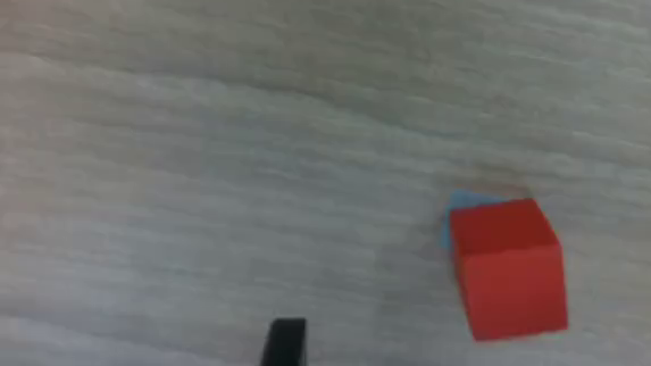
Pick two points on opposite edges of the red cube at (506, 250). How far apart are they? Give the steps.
True size ≈ 3.7 cm
Opposite edges: (500, 201), (519, 337)
Apparent size = sqrt((519 - 500)^2 + (337 - 201)^2) = 137 px
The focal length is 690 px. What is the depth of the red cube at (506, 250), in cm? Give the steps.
Depth = focal length * true size / apparent size = 690 * 3.7 / 137 = 18.6 cm
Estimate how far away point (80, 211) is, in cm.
19.3
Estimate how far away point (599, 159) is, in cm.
19.5
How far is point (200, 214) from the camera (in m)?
0.195
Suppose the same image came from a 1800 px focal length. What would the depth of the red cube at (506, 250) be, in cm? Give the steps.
Depth = focal length * true size / apparent size = 1800 * 3.7 / 137 = 48.6 cm
